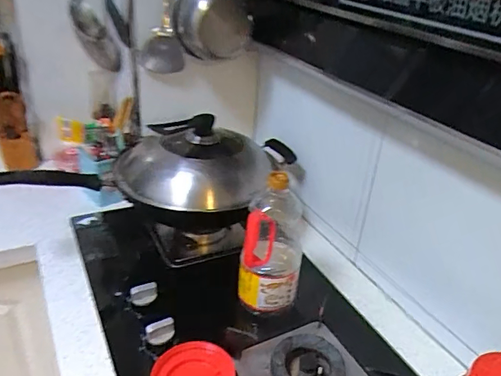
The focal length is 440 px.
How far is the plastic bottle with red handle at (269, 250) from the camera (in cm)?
73.9
